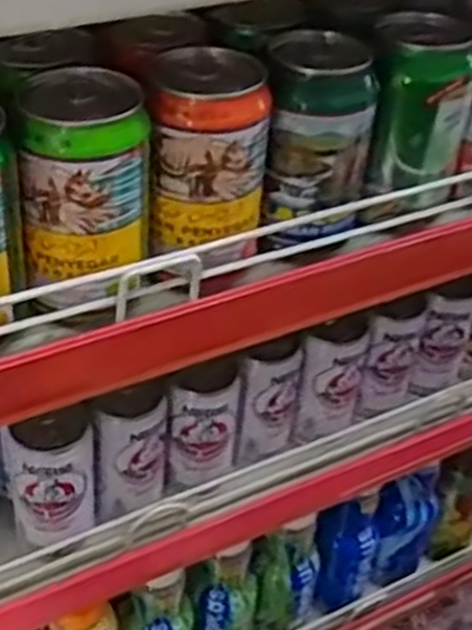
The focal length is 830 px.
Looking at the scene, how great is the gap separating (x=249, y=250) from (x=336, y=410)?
21.3 centimetres

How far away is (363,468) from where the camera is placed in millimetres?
657

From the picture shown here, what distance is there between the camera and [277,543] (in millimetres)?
708

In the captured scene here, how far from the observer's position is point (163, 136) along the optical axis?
38.7 centimetres

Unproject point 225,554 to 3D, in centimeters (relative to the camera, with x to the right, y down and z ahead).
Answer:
(-1.0, 18.3, 66.8)

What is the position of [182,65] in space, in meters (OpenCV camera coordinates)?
(-0.026, -0.123, 0.398)

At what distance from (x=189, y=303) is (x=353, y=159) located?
0.378 feet

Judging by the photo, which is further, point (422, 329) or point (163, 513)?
point (422, 329)

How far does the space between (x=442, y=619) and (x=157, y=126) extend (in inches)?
32.54

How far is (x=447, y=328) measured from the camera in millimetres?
639

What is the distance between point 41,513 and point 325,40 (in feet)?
1.056

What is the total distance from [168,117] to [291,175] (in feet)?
0.266

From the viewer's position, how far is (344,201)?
460mm

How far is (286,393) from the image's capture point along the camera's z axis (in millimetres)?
583

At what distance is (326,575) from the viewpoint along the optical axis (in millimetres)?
774

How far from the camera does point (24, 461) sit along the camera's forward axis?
0.488m

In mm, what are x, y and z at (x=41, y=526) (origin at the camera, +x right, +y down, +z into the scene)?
(-121, 129, 518)

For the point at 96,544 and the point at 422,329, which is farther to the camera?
the point at 422,329

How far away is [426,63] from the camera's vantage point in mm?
443

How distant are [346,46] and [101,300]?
0.180 m
